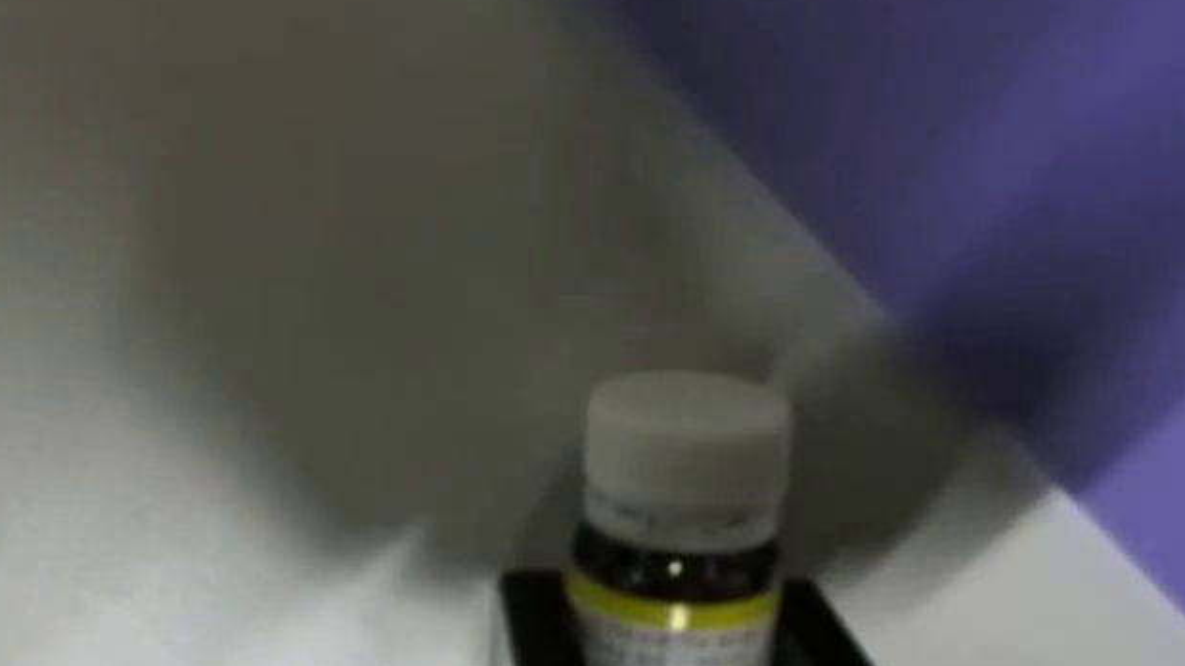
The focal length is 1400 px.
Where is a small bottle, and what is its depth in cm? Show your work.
Pixel: (674, 557)
Opposite edges: (579, 629), (769, 653)
Span in the image = √((769 − 579)² + (653 − 629)²) = 192 px
True span ≈ 2.1 cm
Depth = focal length × true span ÷ span in the image = 1400 × 2.1 ÷ 192 = 15.3 cm
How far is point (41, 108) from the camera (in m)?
0.15
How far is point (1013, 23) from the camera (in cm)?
15.5
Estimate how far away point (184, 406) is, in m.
0.16
